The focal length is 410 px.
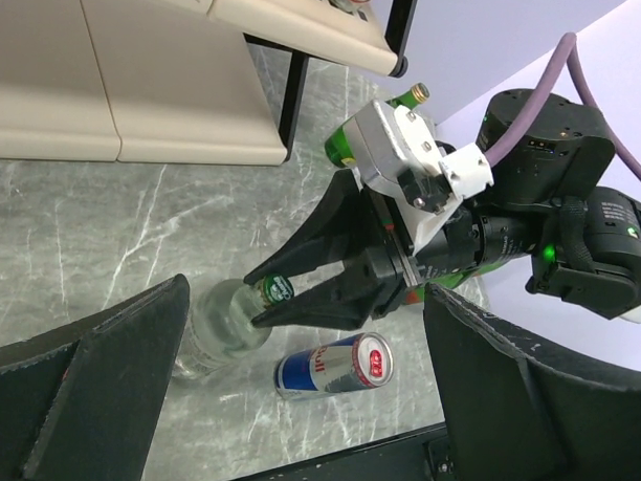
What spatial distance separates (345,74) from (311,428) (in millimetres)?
673

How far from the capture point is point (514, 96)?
238 millimetres

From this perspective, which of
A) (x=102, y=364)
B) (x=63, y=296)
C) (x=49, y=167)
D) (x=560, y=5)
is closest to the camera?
(x=102, y=364)

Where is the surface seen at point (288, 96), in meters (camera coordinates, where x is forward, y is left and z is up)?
(0.570, 0.044, 0.200)

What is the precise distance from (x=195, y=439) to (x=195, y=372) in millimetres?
68

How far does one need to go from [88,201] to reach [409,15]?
1.258 ft

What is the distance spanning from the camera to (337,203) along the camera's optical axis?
0.842 feet

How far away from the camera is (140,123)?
1.444 ft

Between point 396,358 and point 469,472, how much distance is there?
532mm

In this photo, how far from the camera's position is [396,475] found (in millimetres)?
527

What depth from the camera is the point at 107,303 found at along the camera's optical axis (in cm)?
37.4

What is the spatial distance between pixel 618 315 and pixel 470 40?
761 mm

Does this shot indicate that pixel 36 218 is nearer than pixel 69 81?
Yes

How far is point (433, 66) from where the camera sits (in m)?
0.91

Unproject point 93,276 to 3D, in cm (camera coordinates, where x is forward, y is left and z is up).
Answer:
(37.5, 20.9, -3.3)

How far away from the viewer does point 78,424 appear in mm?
83

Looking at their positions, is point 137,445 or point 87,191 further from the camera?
point 87,191

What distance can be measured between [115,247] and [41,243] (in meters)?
0.06

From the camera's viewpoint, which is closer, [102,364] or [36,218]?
[102,364]

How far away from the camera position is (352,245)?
0.29 m

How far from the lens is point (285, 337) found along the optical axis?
0.49m

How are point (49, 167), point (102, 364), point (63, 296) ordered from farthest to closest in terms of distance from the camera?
point (49, 167)
point (63, 296)
point (102, 364)

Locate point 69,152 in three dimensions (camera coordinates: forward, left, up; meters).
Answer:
(0.386, 0.238, 0.083)
